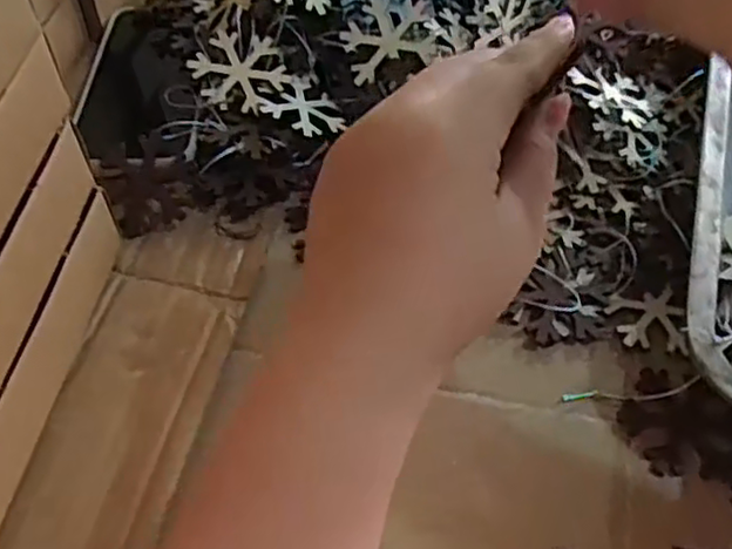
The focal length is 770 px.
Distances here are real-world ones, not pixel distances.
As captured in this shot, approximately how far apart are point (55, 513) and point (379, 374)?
168mm

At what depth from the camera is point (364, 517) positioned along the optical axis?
0.252 meters

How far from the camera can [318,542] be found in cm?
24.2

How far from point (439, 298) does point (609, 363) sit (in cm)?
17.4

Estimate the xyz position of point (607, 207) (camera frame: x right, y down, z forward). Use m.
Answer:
(0.135, -0.038, 0.437)

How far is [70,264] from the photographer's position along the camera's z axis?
35.1cm

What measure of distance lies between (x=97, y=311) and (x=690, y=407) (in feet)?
0.943

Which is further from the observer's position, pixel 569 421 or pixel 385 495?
pixel 569 421

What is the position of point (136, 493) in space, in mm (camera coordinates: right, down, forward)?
(-99, 94, 332)

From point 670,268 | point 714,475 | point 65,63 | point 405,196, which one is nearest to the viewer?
point 405,196

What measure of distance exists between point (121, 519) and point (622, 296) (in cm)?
26.4

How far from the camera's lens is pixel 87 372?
1.177 feet

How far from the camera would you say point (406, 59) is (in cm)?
44.4

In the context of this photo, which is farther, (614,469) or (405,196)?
(614,469)

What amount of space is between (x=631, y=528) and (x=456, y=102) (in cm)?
20.6

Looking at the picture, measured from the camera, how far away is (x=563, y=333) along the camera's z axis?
15.35 inches

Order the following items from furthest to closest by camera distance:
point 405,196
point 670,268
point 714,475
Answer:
point 670,268 > point 714,475 > point 405,196

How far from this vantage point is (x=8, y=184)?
11.75 inches

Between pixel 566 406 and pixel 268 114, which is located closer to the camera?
pixel 566 406

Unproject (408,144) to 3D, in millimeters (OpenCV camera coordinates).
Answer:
(13, -39, 235)

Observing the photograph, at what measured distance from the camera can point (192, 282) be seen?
15.84 inches

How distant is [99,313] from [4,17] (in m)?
0.149

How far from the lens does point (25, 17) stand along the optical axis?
29.7 centimetres
